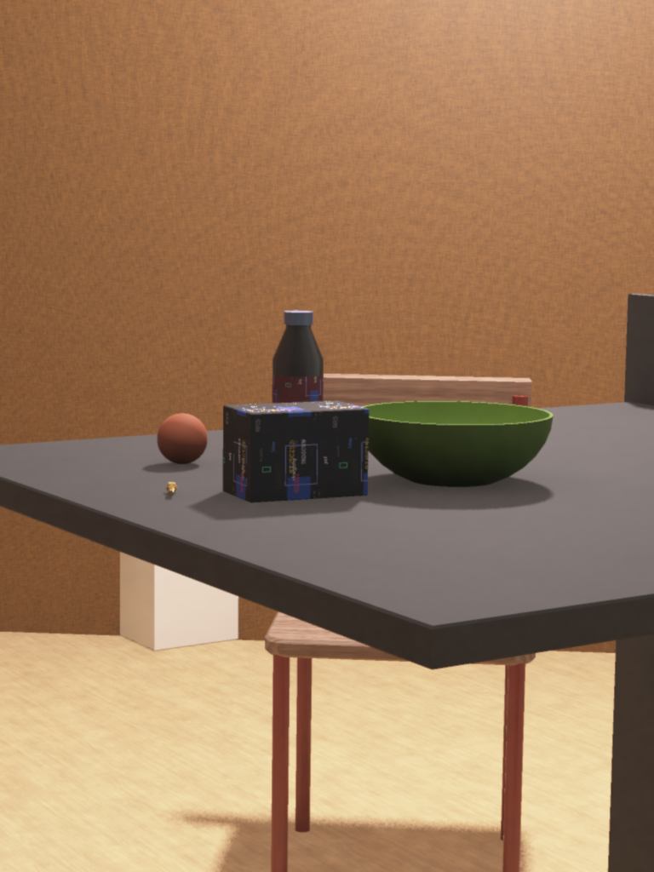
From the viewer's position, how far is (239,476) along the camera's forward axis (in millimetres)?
1695

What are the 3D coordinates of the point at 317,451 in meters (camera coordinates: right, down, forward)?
(-0.009, 0.015, 1.696)

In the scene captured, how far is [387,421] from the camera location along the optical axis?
68.63 inches

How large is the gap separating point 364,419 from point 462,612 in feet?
1.59

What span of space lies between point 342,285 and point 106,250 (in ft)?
2.03

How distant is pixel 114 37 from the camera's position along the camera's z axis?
4664mm

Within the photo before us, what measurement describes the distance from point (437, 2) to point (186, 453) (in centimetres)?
294.5

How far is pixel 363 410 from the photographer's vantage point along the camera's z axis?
171.0cm

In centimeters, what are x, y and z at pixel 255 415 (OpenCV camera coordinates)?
(-6.5, -1.8, 166.5)

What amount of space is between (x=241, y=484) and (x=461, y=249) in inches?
119.59

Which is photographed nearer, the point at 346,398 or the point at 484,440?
the point at 484,440

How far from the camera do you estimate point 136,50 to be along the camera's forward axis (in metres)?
4.66

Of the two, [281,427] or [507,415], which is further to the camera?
[507,415]

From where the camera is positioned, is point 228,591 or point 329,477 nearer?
point 228,591

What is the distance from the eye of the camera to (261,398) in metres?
4.75

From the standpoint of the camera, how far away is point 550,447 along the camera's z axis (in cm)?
206.5
